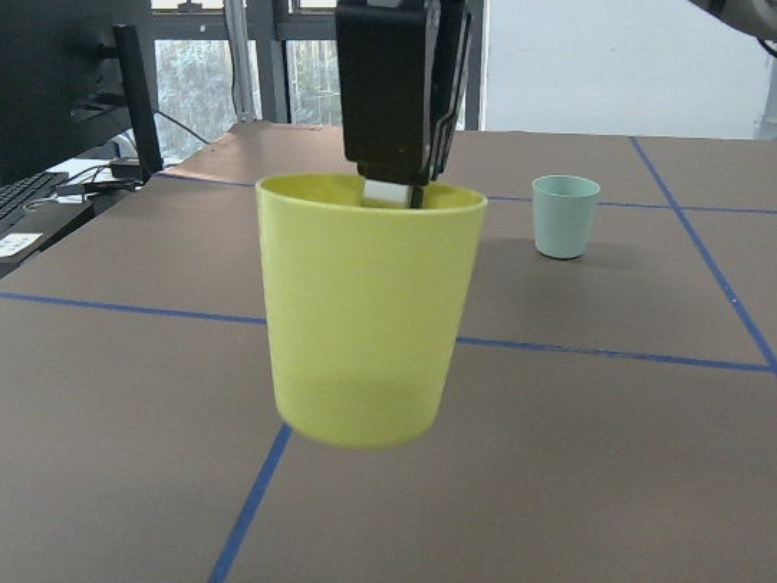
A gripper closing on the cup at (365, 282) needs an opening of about 7.0 cm.
